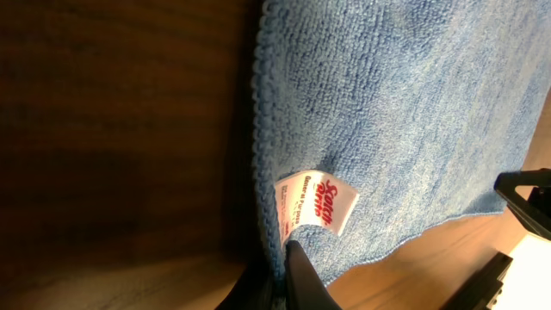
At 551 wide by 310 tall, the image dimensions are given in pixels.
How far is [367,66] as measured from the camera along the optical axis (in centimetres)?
9.2

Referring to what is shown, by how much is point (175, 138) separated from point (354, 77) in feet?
0.19

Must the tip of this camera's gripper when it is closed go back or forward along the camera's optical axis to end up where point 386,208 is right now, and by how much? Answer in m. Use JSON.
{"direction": "forward", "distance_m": 0.038}

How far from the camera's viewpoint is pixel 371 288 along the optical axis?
0.18 m

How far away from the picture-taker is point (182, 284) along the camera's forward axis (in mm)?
80

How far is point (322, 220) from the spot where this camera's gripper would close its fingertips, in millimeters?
21

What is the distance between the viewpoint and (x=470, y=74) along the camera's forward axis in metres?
0.14

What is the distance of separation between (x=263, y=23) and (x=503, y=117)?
0.705 ft

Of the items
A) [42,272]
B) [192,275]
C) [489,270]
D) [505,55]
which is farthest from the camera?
[489,270]

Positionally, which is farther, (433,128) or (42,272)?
(433,128)

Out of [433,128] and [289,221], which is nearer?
[289,221]

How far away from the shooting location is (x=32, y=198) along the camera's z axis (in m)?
0.05

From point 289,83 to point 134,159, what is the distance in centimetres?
4.3

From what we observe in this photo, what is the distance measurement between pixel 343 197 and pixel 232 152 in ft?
0.15

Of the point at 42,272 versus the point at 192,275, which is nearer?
the point at 42,272

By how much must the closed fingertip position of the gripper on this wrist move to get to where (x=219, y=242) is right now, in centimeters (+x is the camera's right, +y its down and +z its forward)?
(-1.6, -0.8, -1.2)

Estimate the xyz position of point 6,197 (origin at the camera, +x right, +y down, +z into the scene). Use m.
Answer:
(-0.048, 0.007, 0.049)

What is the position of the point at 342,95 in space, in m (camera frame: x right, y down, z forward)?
(0.021, -0.019, 0.089)

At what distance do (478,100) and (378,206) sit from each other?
0.10 m

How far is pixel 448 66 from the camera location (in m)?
0.12

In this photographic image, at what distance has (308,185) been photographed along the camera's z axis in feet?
0.31

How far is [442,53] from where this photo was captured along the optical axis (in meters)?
0.12

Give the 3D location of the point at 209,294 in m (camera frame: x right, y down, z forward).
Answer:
(-0.022, 0.044, 0.088)

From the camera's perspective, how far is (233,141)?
74 mm

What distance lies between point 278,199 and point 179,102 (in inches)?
1.55

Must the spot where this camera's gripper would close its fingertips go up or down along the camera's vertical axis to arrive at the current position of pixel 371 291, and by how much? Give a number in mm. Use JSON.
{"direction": "down", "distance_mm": 58}

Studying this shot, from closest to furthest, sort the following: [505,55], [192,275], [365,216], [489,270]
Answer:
[192,275] → [365,216] → [505,55] → [489,270]
